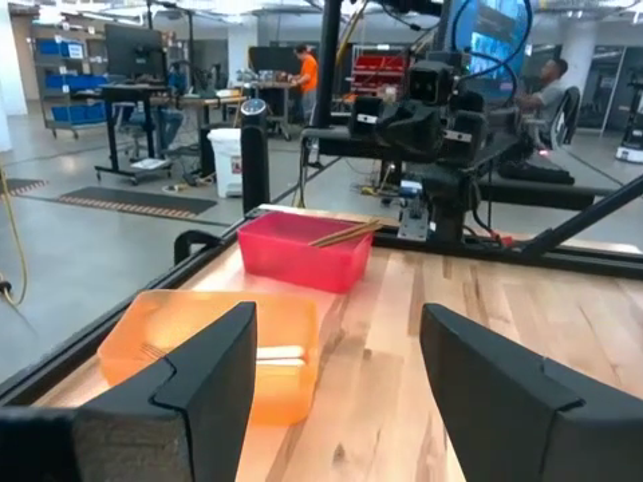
**Question:** distance camera the red bin seen at column 298, row 263
(Unit: meters) Just the number.
**Answer:** 0.621

**Question:** Distance of the spot at pixel column 52, row 328 from the lens? (Unit: meters) Just the number.
**Answer:** 1.984

**Question:** Give me the range from the camera to the spot at pixel column 322, row 78. (Unit: meters) Just the number.
**Answer:** 1.151

**Question:** how much deeper in the frame is the spot at pixel column 11, row 232 than the spot at pixel column 490, row 386
(Unit: meters) Just the number.
**Answer:** 2.940

